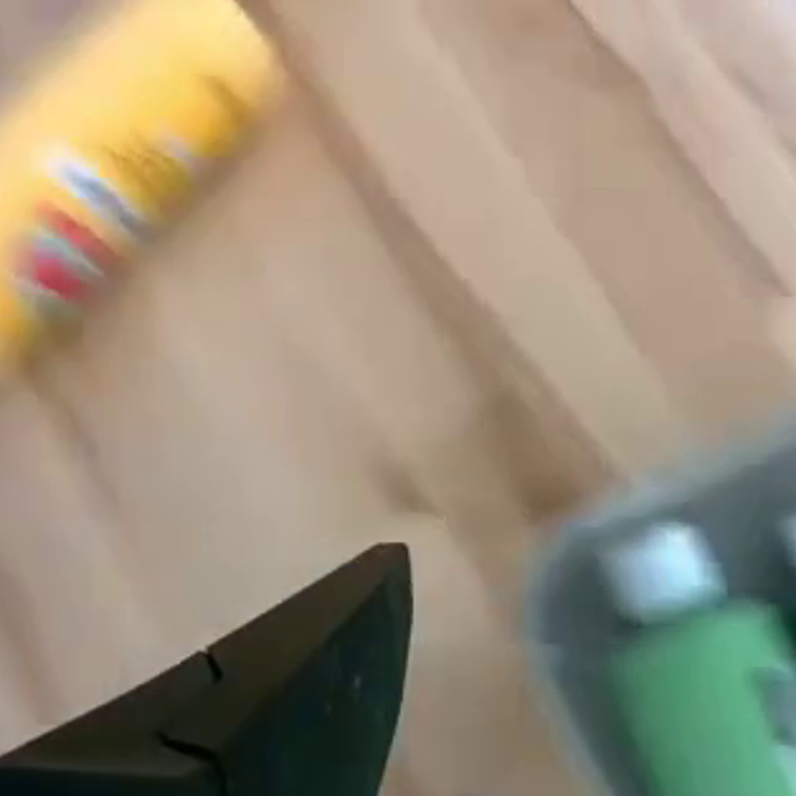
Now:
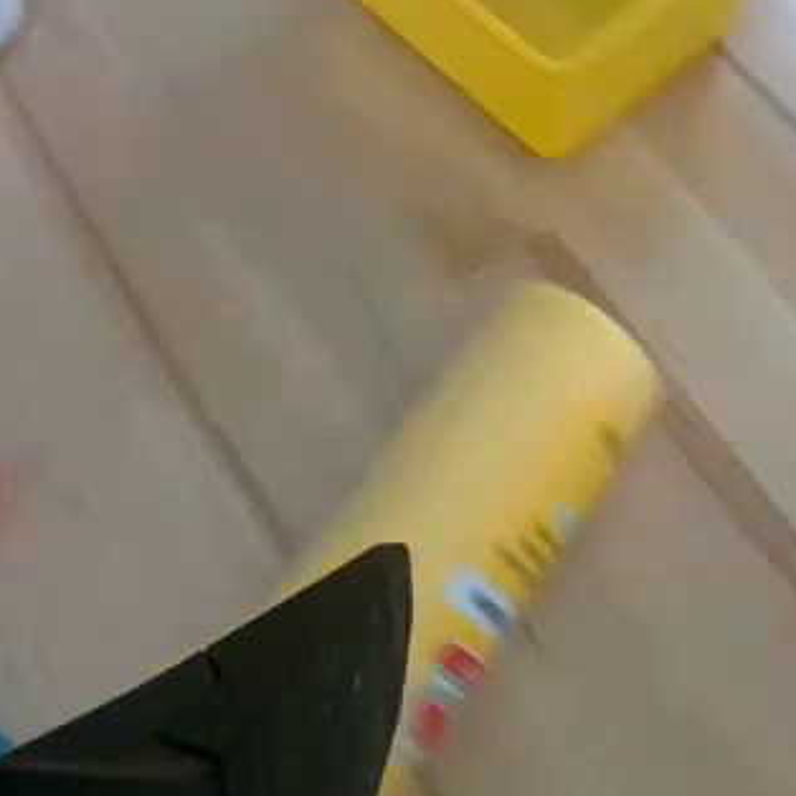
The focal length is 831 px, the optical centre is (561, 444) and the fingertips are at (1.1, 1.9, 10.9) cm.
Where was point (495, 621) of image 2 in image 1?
[108, 206]
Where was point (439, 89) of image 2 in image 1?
out of view
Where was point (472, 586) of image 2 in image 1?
[68, 167]
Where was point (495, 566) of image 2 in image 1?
[103, 161]
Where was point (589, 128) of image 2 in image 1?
out of view
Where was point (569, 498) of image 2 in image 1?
[185, 133]
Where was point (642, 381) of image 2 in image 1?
[261, 49]
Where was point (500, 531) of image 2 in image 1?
[112, 139]
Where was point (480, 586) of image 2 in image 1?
[80, 169]
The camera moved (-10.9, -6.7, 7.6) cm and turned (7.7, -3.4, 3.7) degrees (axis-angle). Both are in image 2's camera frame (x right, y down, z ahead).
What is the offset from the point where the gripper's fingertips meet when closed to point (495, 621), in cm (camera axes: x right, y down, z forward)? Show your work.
In image 1: (108, 206)
Lens distortion: small
Corrected for the turn = (108, 206) rotated by (-7.7, 3.4, -3.7) degrees = (171, 354)
Disparity in x = 171 - 495 = -324 px
Pixels from centre = 171 - 561 = -390 px
Depth = (focal length × move right - pixels from centre × move ahead) / disparity = (831 × (-10.9) - (-390) × 7.6) / (-324) = (-9057.9 - (-2964)) / (-324) = -6093.9 / (-324) = 18.8 cm
Right of the camera = (x - centre x) × depth / focal length = (495 - 561) × 18.8 / 831 = -1.5 cm
Down from the camera = (y - centre y) × depth / focal length = (621 - 444) × 18.8 / 831 = 4.0 cm
Offset = (right, down, depth) - fingertips = (-1.5, 4.0, 18.8) - (1.1, 1.9, 10.9) = (-2.6, 2.1, 7.9) cm
Between the fingers? no
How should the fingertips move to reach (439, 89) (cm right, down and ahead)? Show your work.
In image 1: out of view, so can't triangulate
Depth by eye ≈ 28.1 cm
Right of the camera = (x - centre x) × depth / focal length = (439 - 561) × 28.1 / 831 = -4.1 cm
Down from the camera = (y - centre y) × depth / focal length = (89 - 444) × 28.1 / 831 = -12.0 cm
Offset = (right, down, depth) - fingertips = (-4.1, -12.0, 28.1) - (1.1, 1.9, 10.9) = (-5.2, -13.9, 17.2) cm
Between the fingers? no
